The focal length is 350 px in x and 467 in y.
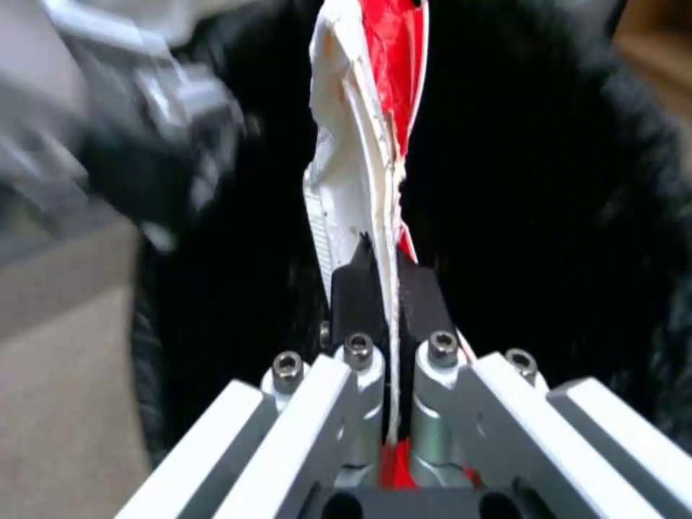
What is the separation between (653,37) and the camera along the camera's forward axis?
0.907 metres

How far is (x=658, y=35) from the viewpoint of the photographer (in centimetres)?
90.6

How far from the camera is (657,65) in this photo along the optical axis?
851 millimetres

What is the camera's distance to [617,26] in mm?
881

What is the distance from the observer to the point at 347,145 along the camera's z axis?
0.406 feet

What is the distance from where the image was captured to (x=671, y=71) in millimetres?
831

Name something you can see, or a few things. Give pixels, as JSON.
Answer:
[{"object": "strip", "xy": [363, 130]}]

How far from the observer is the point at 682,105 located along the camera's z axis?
2.687 ft

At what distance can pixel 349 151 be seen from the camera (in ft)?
0.406
